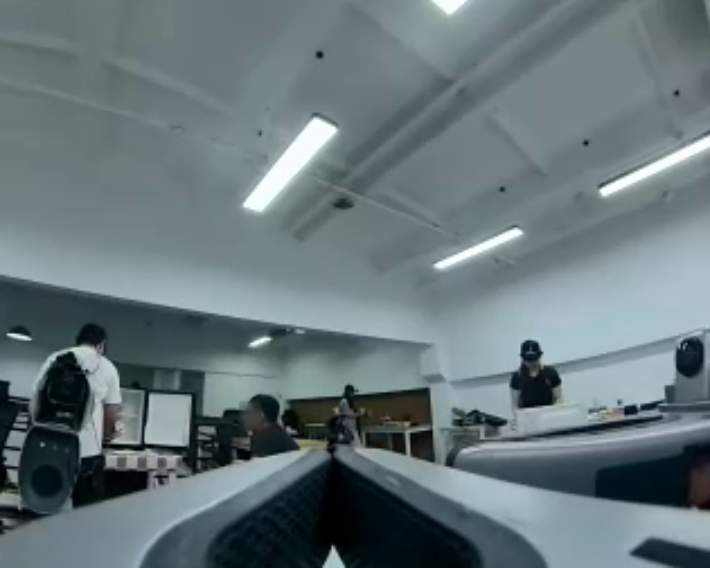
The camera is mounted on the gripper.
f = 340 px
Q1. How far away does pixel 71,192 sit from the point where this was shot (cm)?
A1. 289.4

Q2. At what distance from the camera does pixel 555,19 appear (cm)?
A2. 201.5

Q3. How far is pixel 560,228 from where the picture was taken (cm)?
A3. 422.3

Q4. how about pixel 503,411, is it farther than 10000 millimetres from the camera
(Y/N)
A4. N.

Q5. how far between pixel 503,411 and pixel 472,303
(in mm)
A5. 1778

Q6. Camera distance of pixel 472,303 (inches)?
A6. 217.0

